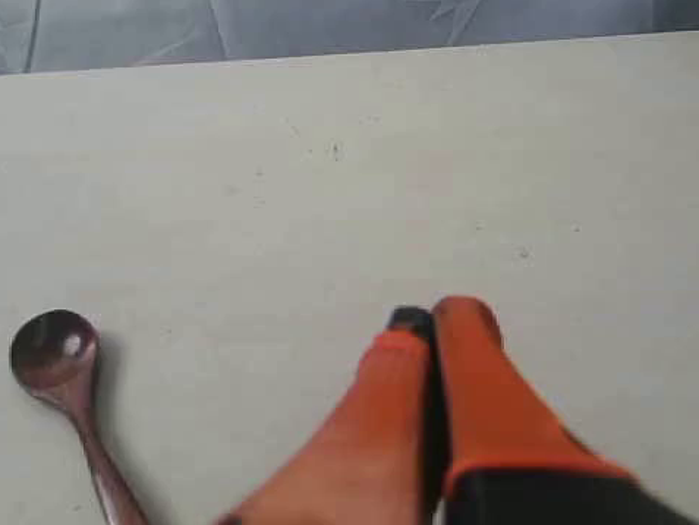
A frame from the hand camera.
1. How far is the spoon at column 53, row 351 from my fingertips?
About 0.315 m from the spoon at column 53, row 351.
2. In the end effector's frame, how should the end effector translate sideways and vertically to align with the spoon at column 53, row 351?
You'd move 0.186 m to the left and 0.140 m down.
